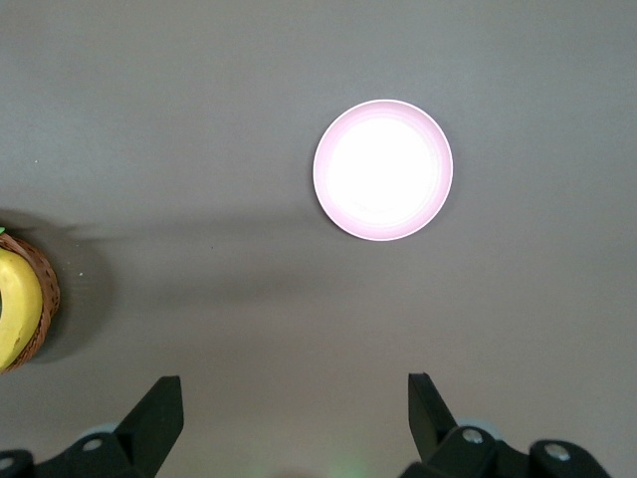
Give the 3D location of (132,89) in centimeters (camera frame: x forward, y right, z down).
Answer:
(54.2, -26.7, -21.5)

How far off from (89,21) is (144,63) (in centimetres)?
9.0

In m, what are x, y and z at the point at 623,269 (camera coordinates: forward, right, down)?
(0.588, 0.467, 0.044)

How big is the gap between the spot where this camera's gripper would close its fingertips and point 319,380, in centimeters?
50.0

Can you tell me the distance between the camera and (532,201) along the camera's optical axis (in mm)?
568

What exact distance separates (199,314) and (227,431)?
218 mm

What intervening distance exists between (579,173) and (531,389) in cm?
35.4

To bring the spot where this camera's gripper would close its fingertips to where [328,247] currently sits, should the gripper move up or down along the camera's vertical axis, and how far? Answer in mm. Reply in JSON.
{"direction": "up", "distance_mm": 49}

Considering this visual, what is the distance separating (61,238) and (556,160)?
0.75 meters

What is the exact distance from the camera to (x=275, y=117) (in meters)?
0.55

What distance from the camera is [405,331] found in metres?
0.61

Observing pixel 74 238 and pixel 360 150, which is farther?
pixel 74 238

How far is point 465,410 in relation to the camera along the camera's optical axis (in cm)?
64.2

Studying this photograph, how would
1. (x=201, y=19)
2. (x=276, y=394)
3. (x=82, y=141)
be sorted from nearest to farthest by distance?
(x=201, y=19)
(x=82, y=141)
(x=276, y=394)

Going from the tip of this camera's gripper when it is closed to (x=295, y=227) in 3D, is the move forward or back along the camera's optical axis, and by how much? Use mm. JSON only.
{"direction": "forward", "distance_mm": 417}

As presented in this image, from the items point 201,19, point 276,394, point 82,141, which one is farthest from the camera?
point 276,394

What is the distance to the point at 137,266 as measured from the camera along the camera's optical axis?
0.60 metres

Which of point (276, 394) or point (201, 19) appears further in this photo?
point (276, 394)

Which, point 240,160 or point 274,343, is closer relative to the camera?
point 240,160

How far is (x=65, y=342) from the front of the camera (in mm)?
625

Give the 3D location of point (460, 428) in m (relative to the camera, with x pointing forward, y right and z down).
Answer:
(0.109, 0.040, 0.054)

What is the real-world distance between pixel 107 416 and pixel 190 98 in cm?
54.6

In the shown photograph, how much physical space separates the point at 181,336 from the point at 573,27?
28.69 inches

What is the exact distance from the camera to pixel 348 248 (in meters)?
0.59

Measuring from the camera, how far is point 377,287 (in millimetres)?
599

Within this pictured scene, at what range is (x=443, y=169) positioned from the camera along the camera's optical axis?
0.54 meters

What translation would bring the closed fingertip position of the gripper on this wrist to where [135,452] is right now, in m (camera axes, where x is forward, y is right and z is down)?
(-0.050, -0.044, 0.003)
